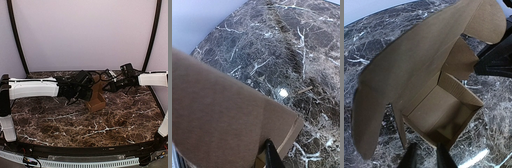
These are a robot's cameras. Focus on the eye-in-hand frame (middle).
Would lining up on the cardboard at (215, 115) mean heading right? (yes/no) No.
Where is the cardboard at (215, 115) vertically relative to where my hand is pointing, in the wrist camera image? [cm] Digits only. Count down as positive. -4.6
